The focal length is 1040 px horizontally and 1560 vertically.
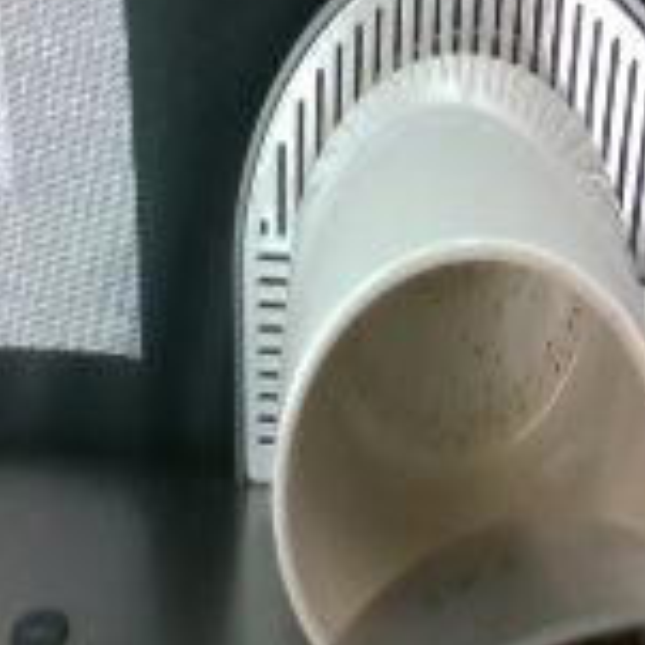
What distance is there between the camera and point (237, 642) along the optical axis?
0.31m

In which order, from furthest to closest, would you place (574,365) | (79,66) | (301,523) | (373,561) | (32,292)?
(32,292) > (79,66) > (574,365) > (373,561) > (301,523)

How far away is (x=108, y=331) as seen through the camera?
368 millimetres

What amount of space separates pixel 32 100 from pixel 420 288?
0.14 m

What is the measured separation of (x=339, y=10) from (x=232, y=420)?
0.11 m

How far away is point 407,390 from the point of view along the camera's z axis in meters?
0.33

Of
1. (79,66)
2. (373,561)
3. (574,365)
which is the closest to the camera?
(373,561)

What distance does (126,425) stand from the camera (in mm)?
376

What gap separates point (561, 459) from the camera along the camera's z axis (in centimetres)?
31.3

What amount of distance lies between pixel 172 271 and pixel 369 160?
0.10 m

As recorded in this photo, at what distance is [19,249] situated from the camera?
1.189ft

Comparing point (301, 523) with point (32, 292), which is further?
point (32, 292)

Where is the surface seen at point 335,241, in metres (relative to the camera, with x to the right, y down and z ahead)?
(0.003, -0.014, 0.266)

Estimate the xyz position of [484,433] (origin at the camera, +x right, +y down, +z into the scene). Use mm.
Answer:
(51, 23, 332)

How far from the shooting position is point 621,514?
0.27 meters

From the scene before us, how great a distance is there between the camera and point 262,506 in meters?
0.35

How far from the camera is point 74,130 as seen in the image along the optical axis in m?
0.35

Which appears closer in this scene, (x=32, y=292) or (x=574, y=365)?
(x=574, y=365)

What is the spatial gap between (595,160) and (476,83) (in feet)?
0.12

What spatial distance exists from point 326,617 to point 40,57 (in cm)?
16.1

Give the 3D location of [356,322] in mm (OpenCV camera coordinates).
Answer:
(11, 0, 326)

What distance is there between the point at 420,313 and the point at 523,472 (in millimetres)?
45

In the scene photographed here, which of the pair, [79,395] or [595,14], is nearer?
[595,14]
